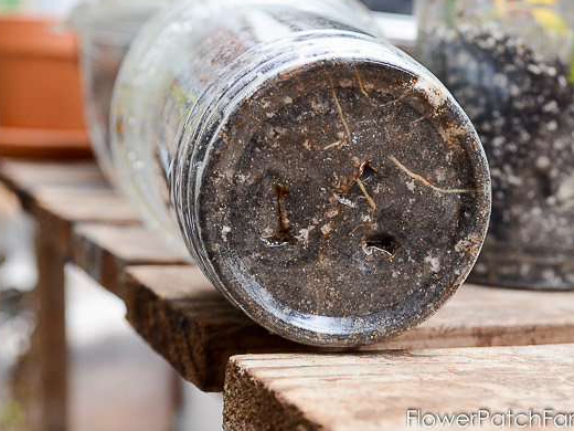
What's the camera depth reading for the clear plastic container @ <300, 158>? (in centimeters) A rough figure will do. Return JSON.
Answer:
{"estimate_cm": 30}
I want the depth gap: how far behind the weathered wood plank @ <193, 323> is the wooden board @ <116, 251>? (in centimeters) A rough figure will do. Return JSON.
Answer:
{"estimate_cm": 8}
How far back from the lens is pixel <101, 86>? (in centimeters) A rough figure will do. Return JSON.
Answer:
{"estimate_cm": 53}
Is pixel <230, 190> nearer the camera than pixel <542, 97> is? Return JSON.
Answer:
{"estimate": true}
